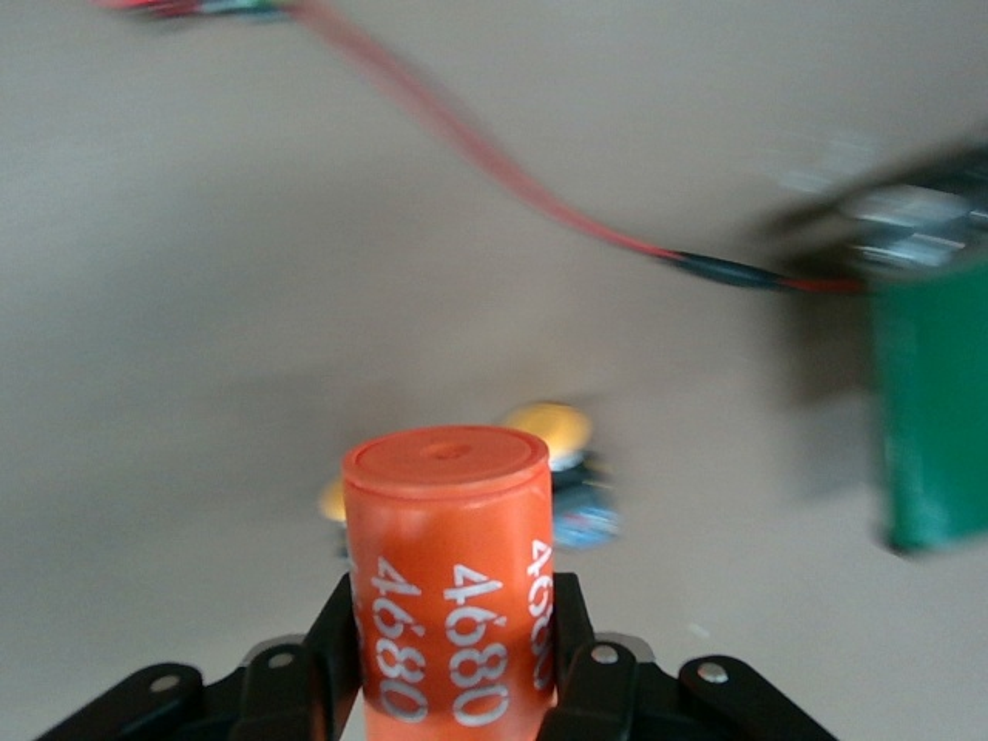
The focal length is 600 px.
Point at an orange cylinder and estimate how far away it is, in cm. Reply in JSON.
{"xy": [448, 502], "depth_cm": 11.2}
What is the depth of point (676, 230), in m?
0.278
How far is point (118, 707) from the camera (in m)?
0.100
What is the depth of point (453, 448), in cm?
13.5
